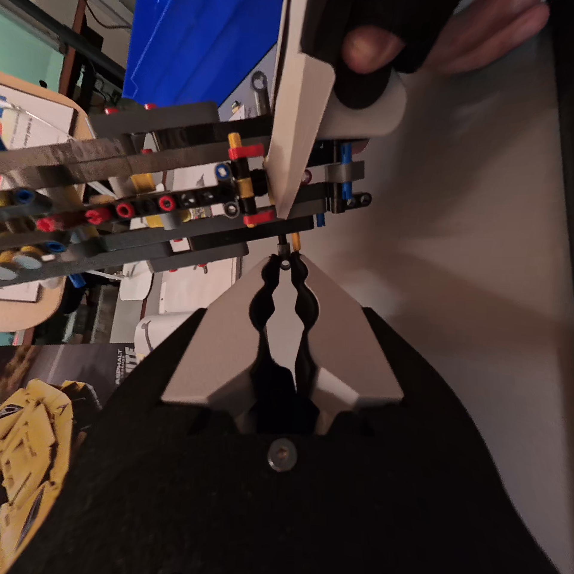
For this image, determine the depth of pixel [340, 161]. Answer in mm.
120 mm.
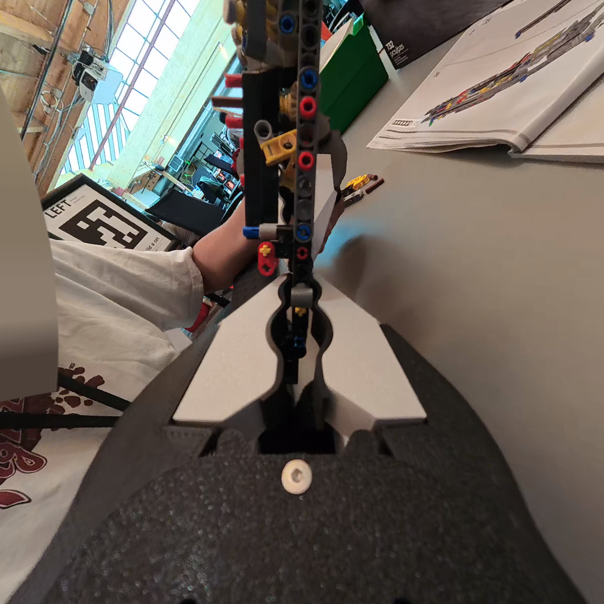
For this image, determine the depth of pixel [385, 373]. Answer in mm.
76 mm.
